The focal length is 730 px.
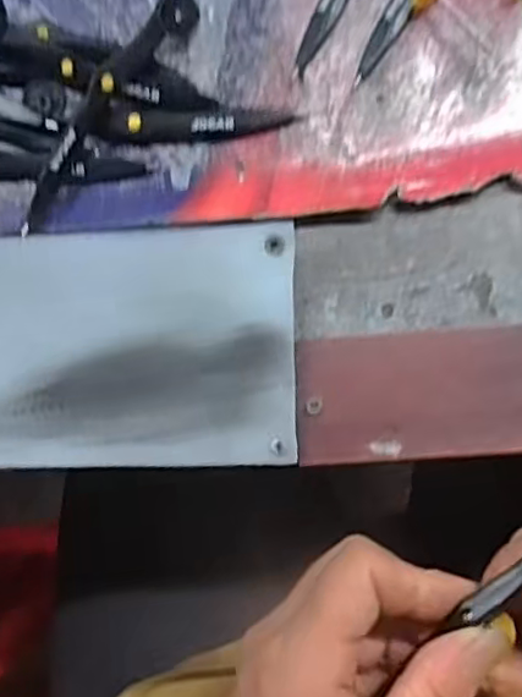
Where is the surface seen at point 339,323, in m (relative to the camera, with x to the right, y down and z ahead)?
(0.031, -0.010, 0.296)

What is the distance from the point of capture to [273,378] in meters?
0.289

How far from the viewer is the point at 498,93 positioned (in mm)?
299

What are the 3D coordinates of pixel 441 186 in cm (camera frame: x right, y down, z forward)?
(7.1, -6.4, 29.3)

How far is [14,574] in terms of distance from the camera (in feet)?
2.193

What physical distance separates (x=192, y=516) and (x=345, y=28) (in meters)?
0.311

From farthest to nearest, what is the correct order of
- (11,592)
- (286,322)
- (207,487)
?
(11,592), (207,487), (286,322)

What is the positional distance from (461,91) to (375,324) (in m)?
0.100

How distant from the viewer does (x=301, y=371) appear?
0.293 metres

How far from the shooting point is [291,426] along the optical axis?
0.942 feet

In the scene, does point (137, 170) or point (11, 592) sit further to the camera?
point (11, 592)

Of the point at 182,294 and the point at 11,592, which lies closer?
the point at 182,294

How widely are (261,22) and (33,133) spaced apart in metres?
0.105

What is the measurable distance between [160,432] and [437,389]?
0.364ft

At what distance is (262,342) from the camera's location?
0.290m

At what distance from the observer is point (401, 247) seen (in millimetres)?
298

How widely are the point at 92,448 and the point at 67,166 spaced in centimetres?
11.5

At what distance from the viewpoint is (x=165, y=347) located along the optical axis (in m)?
0.292

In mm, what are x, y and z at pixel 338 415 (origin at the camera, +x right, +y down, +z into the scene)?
(30, 27, 291)

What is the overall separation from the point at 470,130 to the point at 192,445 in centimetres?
16.8

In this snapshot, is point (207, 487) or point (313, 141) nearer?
point (313, 141)

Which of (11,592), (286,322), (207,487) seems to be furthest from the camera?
(11,592)

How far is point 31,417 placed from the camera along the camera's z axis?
290 mm
